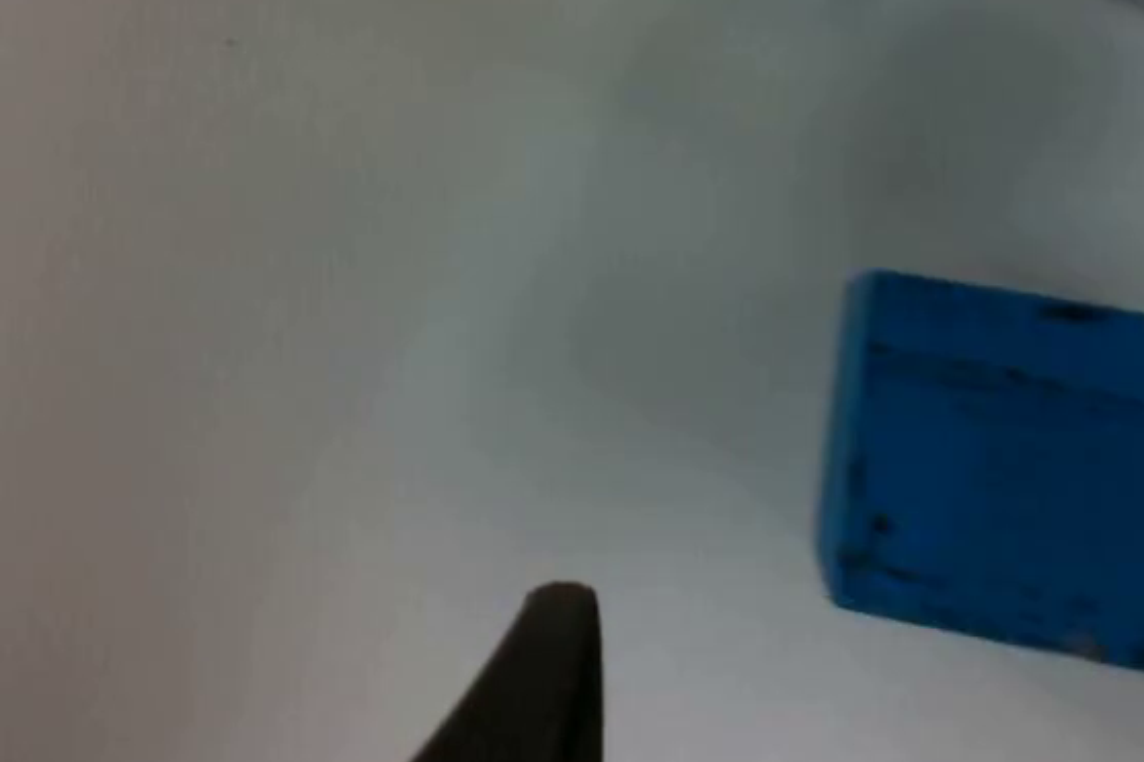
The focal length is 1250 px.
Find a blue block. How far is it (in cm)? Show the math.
Position in the image: (1017, 465)
Opposite edges: (994, 639), (1047, 298)
Size in the image = √((1047 − 994)² + (639 − 298)²) = 345 px
Real size ≈ 4.7 cm
Distance from the camera = focal length × real size / size in the image = 1250 × 4.7 / 345 = 17.0 cm
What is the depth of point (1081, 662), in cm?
21.9
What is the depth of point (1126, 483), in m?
0.169
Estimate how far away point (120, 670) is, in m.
0.239
